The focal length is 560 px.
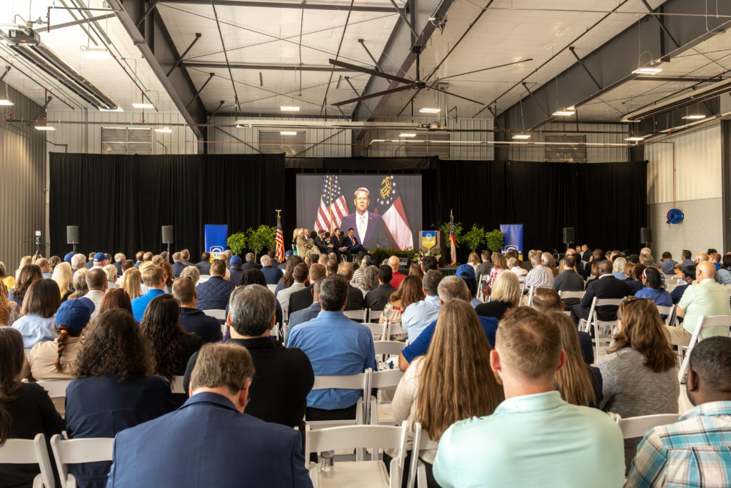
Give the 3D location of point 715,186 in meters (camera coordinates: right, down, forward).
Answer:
(9.68, -1.60, 15.38)

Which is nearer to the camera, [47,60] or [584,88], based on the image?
[47,60]

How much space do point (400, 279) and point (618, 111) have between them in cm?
1295

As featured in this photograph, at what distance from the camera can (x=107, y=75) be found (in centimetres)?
1340

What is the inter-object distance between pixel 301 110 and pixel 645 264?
12245 millimetres

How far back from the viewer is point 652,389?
2717 mm

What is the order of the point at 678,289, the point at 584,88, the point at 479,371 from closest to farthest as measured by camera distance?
the point at 479,371 → the point at 678,289 → the point at 584,88

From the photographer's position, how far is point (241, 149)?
17.7m

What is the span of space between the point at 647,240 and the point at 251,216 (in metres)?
12.1

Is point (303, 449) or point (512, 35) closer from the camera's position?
point (303, 449)

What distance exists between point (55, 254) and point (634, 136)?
57.6 ft

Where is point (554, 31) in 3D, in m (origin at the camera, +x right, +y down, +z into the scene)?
(3.66, -4.13, 10.80)

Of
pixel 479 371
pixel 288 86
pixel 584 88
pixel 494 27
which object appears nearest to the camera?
pixel 479 371

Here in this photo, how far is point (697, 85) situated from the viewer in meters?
13.1

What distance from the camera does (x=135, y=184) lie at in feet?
53.7

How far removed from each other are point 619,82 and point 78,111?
1488cm

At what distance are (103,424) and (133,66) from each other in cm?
1210

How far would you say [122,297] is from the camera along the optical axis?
370 centimetres

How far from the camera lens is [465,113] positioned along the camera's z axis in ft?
59.5

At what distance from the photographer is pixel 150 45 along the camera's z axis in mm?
9391

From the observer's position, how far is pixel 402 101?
1538 centimetres

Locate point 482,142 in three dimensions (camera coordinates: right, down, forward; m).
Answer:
(3.83, -3.32, 18.25)

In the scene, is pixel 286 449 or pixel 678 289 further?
pixel 678 289
